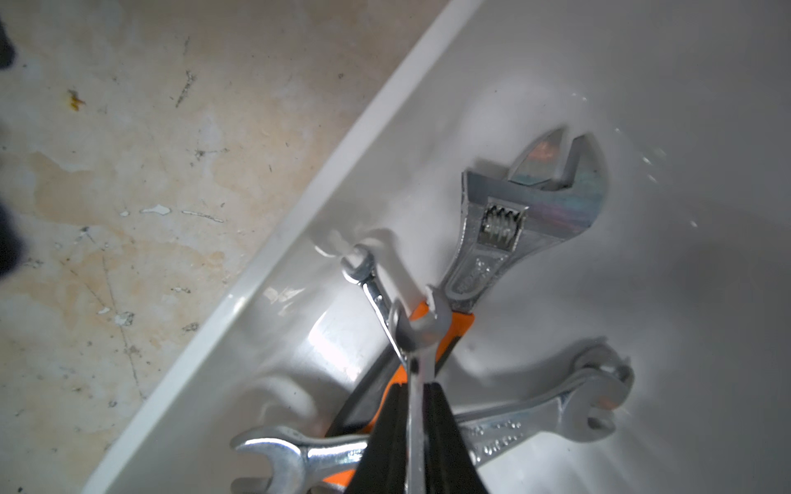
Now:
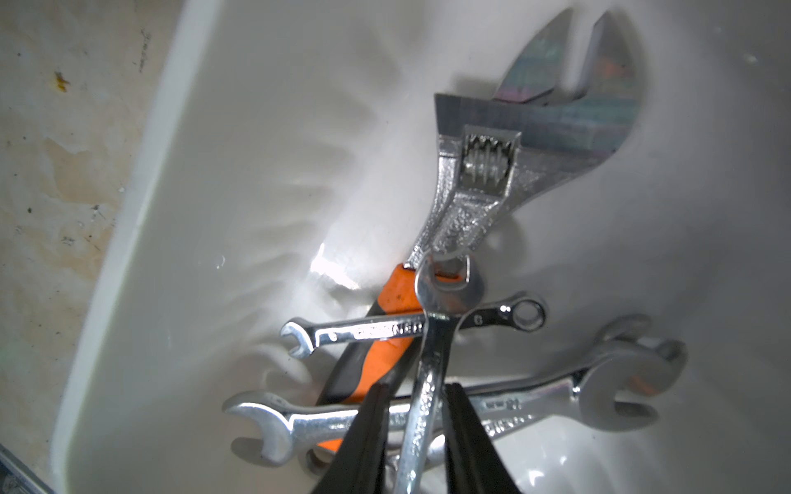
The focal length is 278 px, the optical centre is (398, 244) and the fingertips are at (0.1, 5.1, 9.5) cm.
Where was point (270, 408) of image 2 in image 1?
[285, 442]
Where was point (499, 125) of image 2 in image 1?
[512, 199]
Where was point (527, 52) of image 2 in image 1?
[533, 151]
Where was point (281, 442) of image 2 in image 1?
[293, 477]
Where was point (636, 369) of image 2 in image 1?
[603, 389]
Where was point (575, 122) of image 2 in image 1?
[564, 204]
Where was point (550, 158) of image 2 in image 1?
[546, 227]
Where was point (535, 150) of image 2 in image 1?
[536, 220]
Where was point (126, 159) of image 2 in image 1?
[138, 184]
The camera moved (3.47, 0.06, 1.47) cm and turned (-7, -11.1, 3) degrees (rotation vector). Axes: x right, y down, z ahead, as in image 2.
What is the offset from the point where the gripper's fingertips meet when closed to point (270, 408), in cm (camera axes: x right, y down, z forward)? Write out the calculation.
In image 1: (285, 442)
Lens distortion: small
Corrected for the turn = (285, 442) rotated by (7, 11.1, -3) degrees = (358, 390)
Disparity in x = 358 − 270 = 88 px
Pixels from centre = 358 − 398 = -40 px
Depth = (focal length × move right − pixels from centre × move ahead) ÷ disparity = (278 × 3.47 − (-40) × 1.47) ÷ 88 = (964.66 − (-58.8)) ÷ 88 = 1023.46 ÷ 88 = 11.6 cm
Right of the camera ≈ -5.4 cm
Down from the camera ≈ 6.4 cm
Offset = (right, down, depth) − fingertips = (-5.4, 6.4, 11.6) − (0.1, 5.1, 9.5) = (-5.5, 1.3, 2.1) cm
Between the fingers? no
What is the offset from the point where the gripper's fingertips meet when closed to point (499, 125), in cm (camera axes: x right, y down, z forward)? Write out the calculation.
In image 1: (512, 199)
Lens distortion: small
Corrected for the turn = (512, 199) rotated by (7, 11.1, -3) degrees = (582, 148)
Disparity in x = 582 − 499 = 83 px
Pixels from centre = 582 − 398 = 184 px
Depth = (focal length × move right − pixels from centre × move ahead) ÷ disparity = (278 × 3.47 − 184 × 1.47) ÷ 83 = (964.66 − 270.48) ÷ 83 = 694.18 ÷ 83 = 8.4 cm
Right of the camera ≈ 3.0 cm
Down from the camera ≈ -3.3 cm
Offset = (right, down, depth) − fingertips = (3.0, -3.3, 8.4) − (0.1, 5.1, 9.5) = (2.9, -8.4, -1.1) cm
Between the fingers? no
